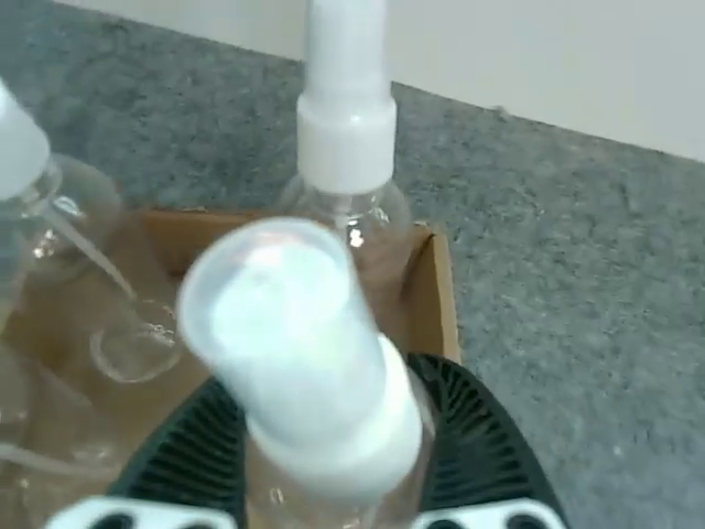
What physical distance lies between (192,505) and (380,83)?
85 millimetres

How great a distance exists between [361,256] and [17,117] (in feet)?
0.272

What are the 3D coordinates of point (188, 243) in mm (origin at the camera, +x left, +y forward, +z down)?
(72, 203, -9)

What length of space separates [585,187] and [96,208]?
0.234 meters

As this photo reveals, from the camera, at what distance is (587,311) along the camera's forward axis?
0.229 metres

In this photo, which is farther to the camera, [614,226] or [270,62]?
[270,62]

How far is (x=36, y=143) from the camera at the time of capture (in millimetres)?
107

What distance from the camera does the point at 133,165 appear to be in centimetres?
25.0

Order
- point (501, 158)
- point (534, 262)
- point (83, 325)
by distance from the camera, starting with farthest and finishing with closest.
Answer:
1. point (501, 158)
2. point (534, 262)
3. point (83, 325)

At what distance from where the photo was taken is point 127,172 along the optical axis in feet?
0.812

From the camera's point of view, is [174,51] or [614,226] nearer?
[614,226]

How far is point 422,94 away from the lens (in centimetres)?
29.3

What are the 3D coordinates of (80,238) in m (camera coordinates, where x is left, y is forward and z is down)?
(0.074, 0.131, -0.007)

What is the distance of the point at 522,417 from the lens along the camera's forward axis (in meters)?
0.202

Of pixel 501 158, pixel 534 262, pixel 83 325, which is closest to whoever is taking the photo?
pixel 83 325

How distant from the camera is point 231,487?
0.080 m

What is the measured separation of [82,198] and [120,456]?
0.339ft

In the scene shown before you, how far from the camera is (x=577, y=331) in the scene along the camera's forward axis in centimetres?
22.3

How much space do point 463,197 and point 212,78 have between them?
159 mm

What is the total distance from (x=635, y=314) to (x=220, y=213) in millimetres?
189

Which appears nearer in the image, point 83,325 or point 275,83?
point 83,325

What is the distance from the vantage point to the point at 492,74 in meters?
0.275

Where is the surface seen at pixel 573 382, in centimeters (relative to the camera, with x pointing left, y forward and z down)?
(-8.8, 21.1, 5.0)
